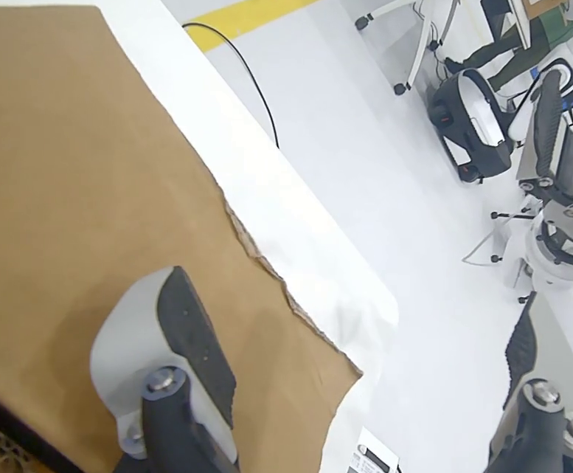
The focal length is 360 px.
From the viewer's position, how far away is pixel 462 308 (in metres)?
1.888

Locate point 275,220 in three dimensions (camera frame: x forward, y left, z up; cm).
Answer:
(37.7, 1.0, 1.6)

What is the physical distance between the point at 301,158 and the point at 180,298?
1.325m

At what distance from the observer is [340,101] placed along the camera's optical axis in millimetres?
1680

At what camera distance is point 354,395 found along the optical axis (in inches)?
14.82

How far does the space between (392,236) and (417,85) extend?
1205 millimetres

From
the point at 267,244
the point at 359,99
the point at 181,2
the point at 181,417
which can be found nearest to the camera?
the point at 181,417

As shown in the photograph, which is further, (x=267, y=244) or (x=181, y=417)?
(x=267, y=244)

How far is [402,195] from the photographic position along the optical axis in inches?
70.47

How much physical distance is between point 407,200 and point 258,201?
1599mm

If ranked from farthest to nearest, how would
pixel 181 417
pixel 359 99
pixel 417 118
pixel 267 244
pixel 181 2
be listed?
pixel 417 118
pixel 359 99
pixel 181 2
pixel 267 244
pixel 181 417

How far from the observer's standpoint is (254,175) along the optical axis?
0.378 m

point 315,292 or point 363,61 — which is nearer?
point 315,292

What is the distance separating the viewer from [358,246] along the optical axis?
145.8 centimetres

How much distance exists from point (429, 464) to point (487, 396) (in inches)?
27.99

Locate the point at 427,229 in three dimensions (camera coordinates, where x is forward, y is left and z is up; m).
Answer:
(1.872, -0.773, 0.049)

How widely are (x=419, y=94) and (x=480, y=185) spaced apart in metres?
0.876

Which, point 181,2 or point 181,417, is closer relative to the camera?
point 181,417

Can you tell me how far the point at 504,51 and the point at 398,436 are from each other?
2.812 m

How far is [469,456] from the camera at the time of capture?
1.557 m

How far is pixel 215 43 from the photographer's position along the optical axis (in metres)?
1.295

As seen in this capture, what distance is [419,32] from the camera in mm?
2507

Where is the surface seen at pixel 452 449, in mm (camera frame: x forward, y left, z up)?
(1489, -791, -1036)
